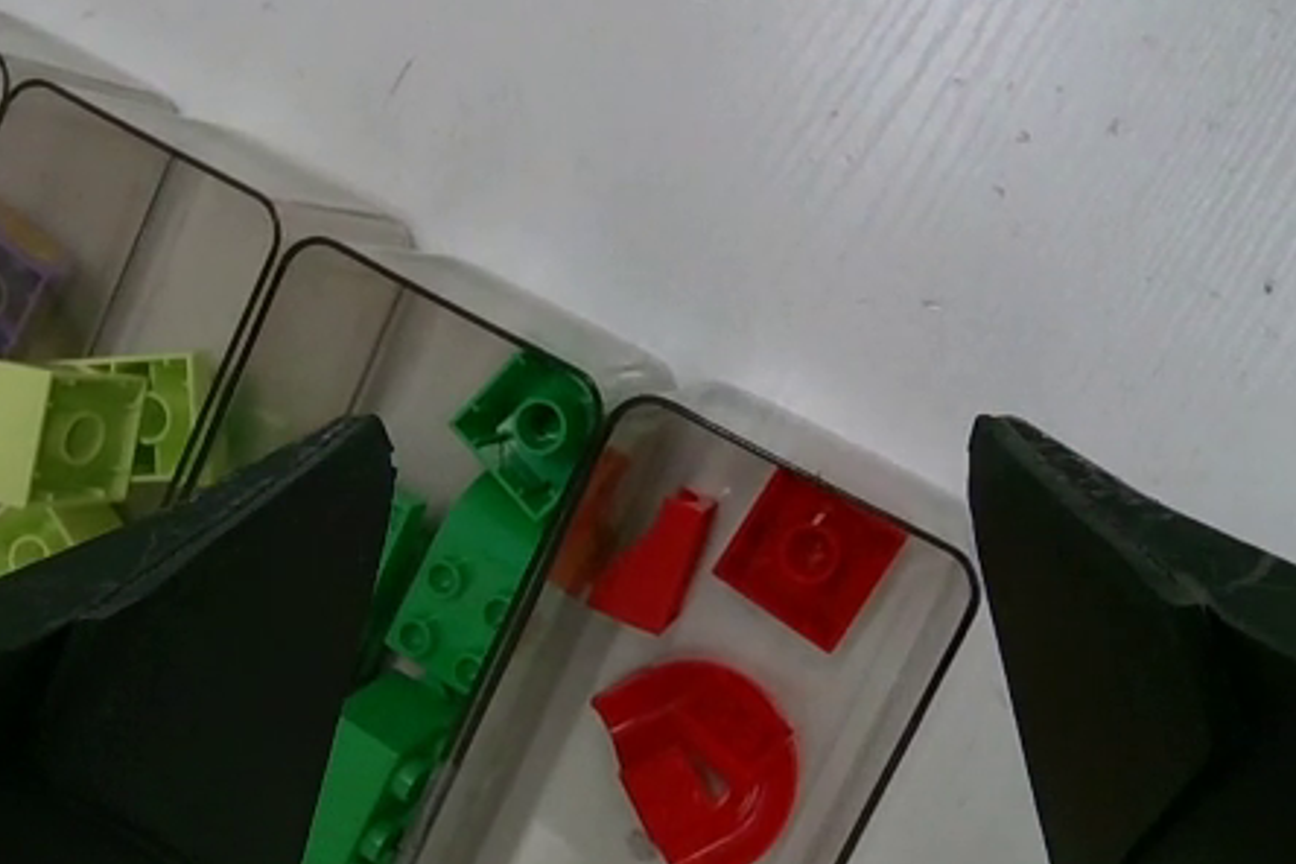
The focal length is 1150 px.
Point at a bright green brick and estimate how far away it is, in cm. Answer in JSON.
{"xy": [54, 433], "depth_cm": 25.8}
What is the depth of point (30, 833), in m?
0.075
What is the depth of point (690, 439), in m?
0.273
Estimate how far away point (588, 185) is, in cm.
28.2
